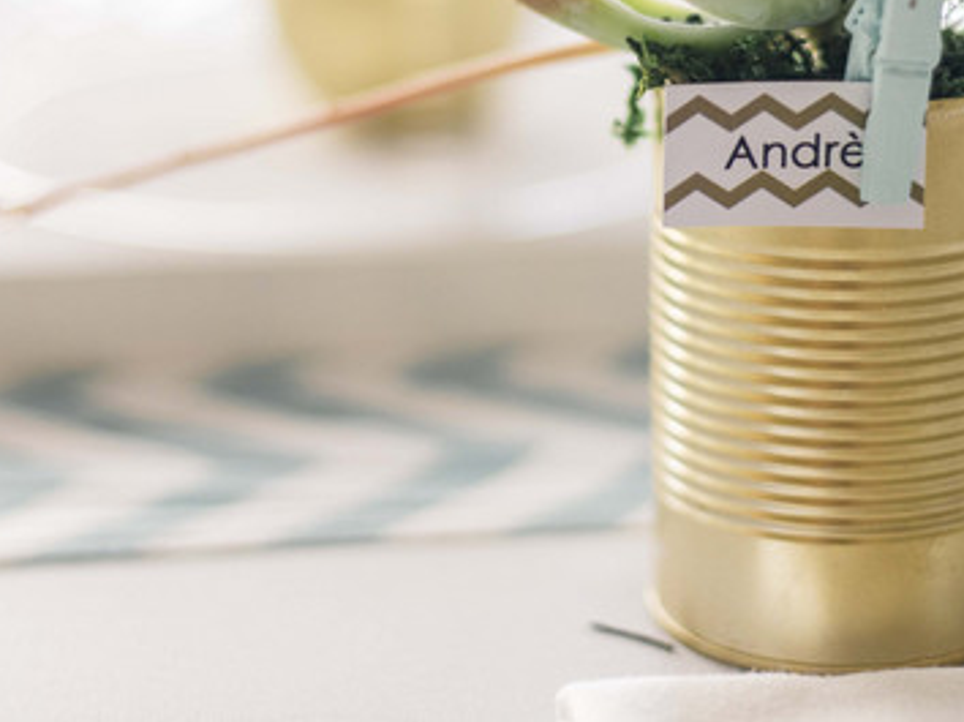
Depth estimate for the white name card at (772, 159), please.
about 57.5 cm
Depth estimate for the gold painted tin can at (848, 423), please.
about 58.5 cm
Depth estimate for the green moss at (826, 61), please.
about 59.0 cm
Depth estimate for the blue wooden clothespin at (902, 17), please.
about 56.1 cm
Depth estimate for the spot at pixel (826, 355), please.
about 58.2 cm
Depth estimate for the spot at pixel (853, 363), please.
about 58.2 cm
